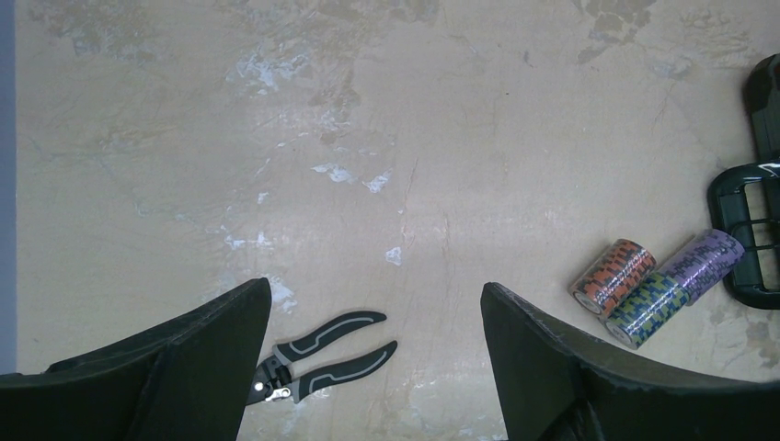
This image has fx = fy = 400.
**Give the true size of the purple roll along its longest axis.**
~66 millimeters.

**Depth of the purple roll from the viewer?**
~355 millimeters.

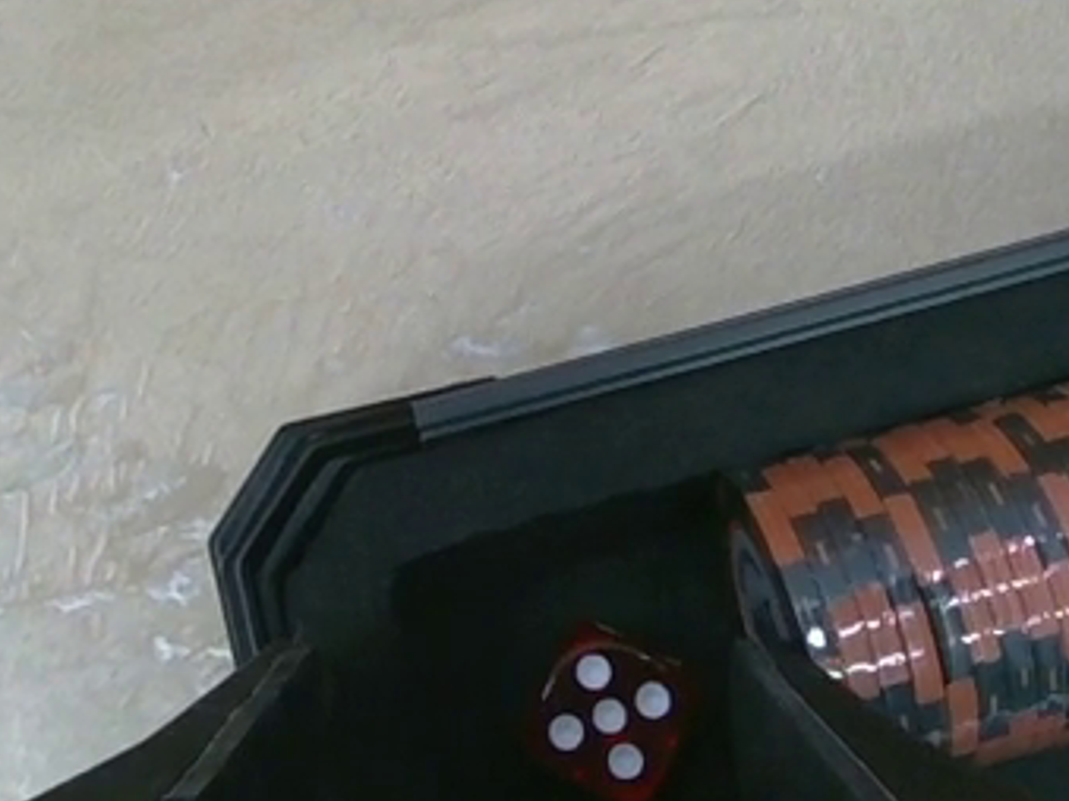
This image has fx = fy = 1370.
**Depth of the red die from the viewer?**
~159 millimeters.

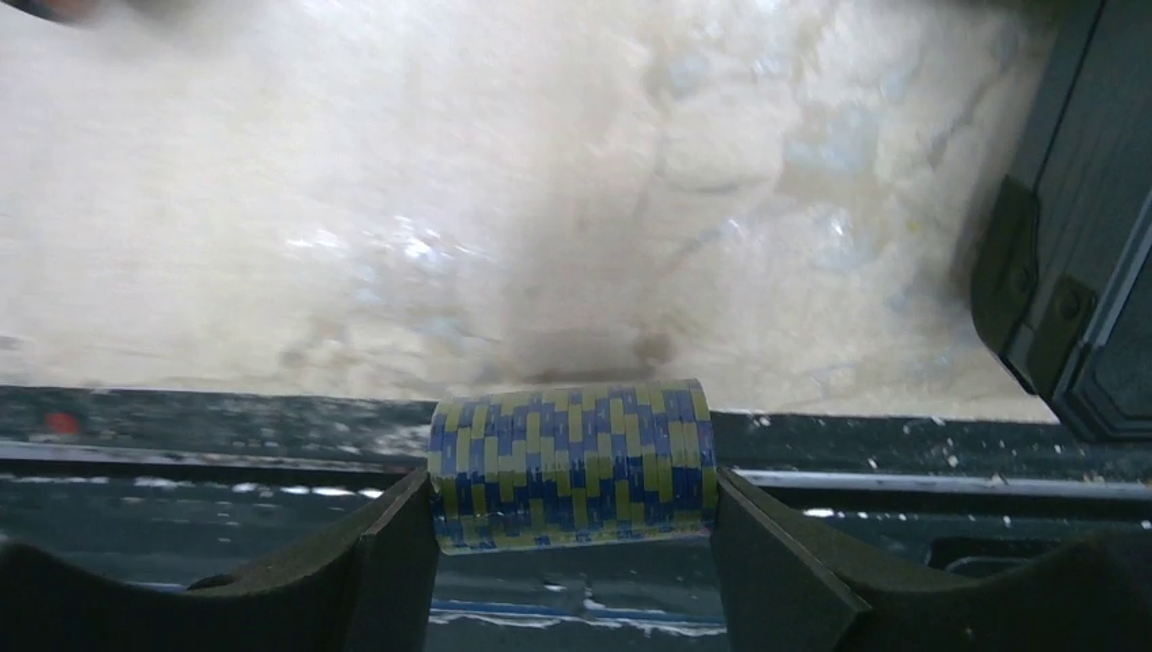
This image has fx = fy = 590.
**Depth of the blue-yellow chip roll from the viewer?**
~128 millimeters.

